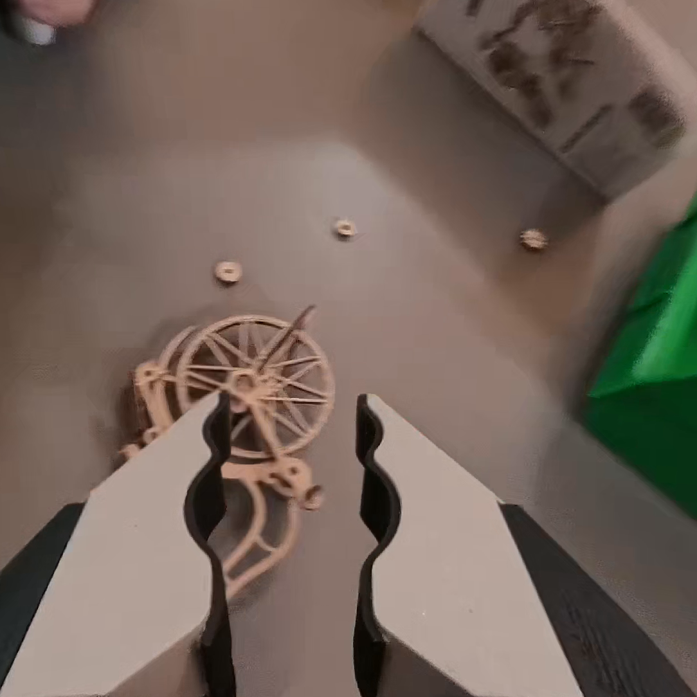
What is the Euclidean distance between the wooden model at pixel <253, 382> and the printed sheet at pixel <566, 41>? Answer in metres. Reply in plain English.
Close to 0.241 meters.
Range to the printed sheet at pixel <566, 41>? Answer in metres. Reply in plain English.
I'd estimate 0.312 meters.
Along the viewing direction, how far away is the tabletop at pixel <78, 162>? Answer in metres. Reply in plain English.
It's 0.249 meters away.
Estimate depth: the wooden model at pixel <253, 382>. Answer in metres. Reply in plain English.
About 0.219 meters from the camera.
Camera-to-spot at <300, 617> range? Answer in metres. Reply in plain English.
Somewhere near 0.196 meters.
